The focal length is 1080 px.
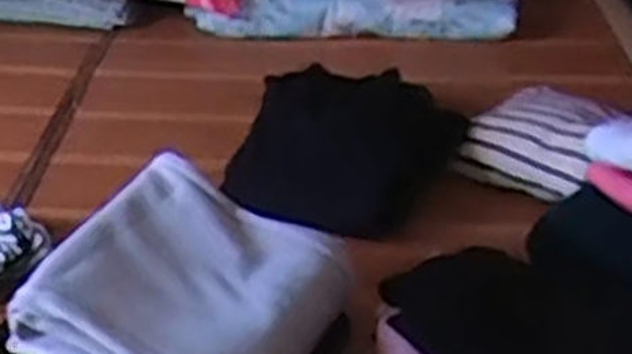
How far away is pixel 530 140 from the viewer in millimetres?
1320

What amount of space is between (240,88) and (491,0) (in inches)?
17.30

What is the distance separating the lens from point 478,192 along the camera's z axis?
1320 mm

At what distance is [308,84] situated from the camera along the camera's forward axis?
1.449 meters

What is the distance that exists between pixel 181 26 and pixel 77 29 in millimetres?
184

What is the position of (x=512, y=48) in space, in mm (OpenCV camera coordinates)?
(288, -190, 1618)

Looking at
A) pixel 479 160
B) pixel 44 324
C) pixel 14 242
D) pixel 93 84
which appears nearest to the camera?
pixel 44 324

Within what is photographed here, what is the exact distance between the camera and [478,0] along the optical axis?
171.7 centimetres

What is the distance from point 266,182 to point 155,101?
0.824 feet

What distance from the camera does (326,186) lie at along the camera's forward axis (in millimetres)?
1381

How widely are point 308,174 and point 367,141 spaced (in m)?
0.086

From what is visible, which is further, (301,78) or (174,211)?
(301,78)

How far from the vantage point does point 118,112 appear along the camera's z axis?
1516 millimetres

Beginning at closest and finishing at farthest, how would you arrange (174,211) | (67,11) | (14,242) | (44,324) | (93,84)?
1. (44,324)
2. (174,211)
3. (14,242)
4. (93,84)
5. (67,11)

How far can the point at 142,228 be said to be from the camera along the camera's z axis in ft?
3.233

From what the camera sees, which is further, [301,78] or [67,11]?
[67,11]

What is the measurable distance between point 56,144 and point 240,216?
52.6cm

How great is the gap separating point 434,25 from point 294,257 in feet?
2.644

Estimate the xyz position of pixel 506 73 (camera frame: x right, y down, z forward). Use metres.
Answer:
(0.278, -0.153, 1.612)

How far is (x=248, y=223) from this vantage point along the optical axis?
99.1 cm

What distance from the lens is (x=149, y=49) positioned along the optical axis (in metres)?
1.705

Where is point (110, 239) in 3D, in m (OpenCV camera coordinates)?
(-0.184, 0.056, 0.961)

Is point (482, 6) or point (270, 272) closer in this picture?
point (270, 272)
